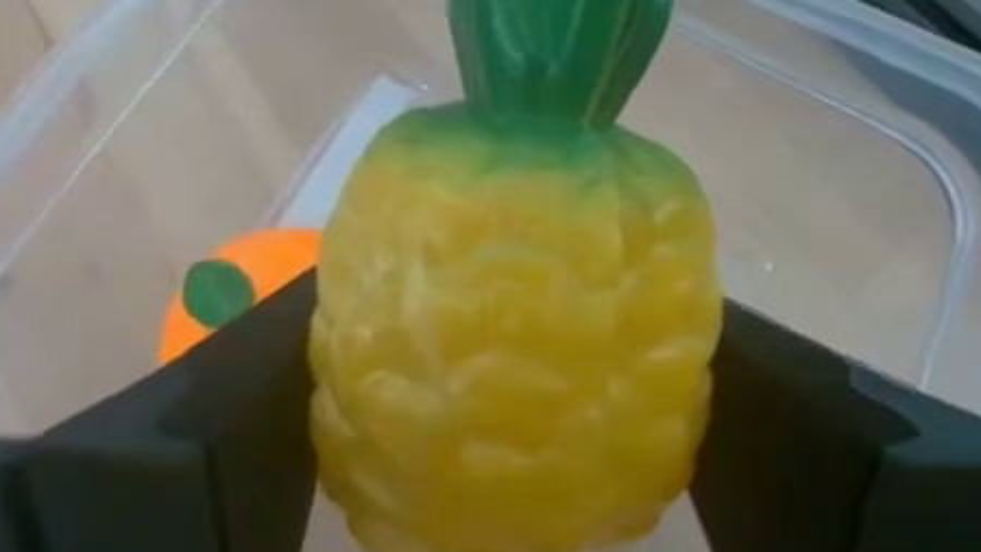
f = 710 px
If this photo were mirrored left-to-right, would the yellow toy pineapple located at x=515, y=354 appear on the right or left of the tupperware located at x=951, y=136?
Right.
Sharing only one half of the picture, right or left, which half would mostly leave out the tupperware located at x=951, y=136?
Left.
